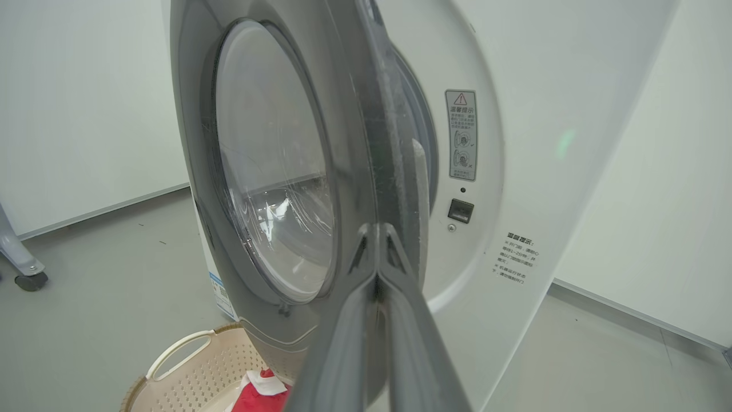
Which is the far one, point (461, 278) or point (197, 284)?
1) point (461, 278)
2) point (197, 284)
2
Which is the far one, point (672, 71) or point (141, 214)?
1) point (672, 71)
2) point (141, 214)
2
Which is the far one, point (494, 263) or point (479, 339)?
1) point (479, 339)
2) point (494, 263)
1
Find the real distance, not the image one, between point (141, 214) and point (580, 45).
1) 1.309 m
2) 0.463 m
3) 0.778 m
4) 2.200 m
1
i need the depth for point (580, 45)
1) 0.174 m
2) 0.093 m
1
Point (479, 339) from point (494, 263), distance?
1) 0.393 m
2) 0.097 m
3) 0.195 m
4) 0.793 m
2
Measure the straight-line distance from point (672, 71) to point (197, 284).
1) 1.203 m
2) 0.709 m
1
